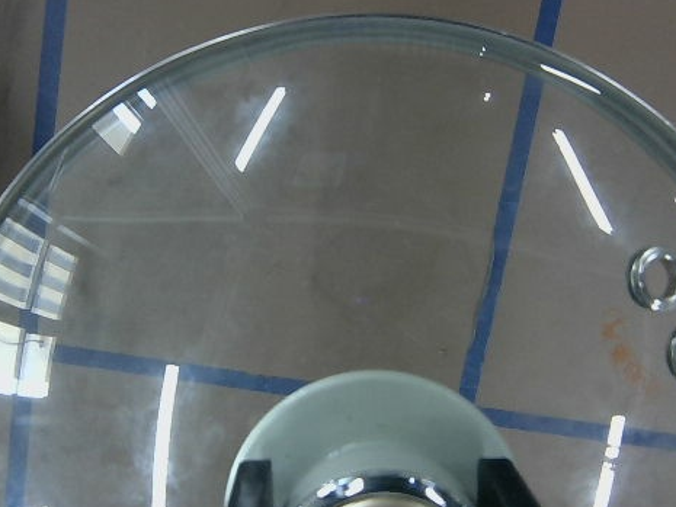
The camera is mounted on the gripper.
1. Quick one: the spot at pixel x=404, y=318 nearer the lens than the spot at pixel x=208, y=51? Reply YES or NO.
NO
2. Quick one: the spot at pixel x=19, y=395 nearer the lens than the spot at pixel x=108, y=2? Reply YES or NO.
YES
3. In the actual world, the spot at pixel x=108, y=2 is how far from the spot at pixel x=199, y=362? Roughly is fine.
18 cm
4. is the spot at pixel x=295, y=374 closer than 20 cm to the camera
Reply YES or NO.
NO
5. How far away from the viewer does the spot at pixel x=439, y=347 sit? Roughly is fine.
35 cm
